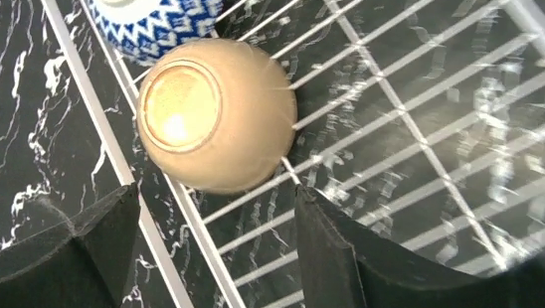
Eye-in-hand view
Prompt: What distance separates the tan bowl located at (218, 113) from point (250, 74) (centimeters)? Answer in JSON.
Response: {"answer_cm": 3.6}

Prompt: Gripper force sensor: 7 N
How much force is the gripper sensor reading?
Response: 7 N

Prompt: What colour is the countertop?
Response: It is black with white veins.

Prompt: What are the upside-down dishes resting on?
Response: A wire rack

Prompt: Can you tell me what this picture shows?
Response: A gripper reaches over a white wire rack holding a tan bowl and a blue-and-white patterned dish, on a dark marbled surface.

